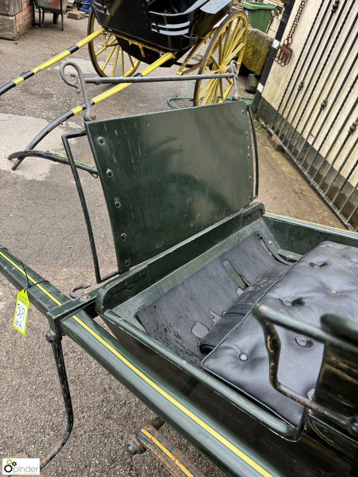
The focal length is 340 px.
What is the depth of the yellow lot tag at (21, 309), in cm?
133.3
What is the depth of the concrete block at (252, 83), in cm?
628.1
